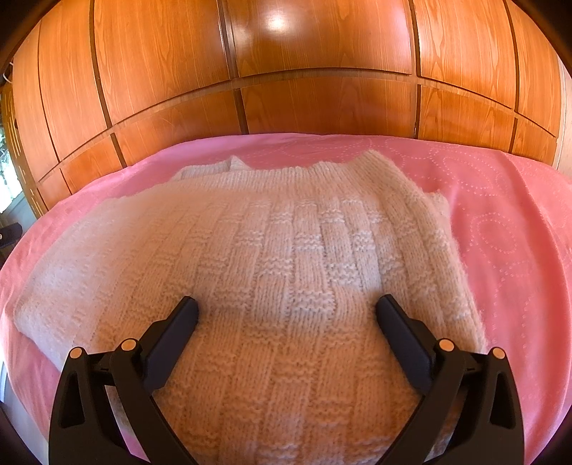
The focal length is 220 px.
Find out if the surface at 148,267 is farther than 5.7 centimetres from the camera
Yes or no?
yes
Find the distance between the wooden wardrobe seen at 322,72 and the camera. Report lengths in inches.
The camera is 13.3 inches from the wooden wardrobe seen at 322,72.
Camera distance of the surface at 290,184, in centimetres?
I'd estimate 19.0 centimetres.
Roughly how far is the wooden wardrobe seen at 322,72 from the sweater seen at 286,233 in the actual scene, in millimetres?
Just about 387 millimetres.
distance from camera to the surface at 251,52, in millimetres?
Looks like 318 millimetres.
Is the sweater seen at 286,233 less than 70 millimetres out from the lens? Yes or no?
no
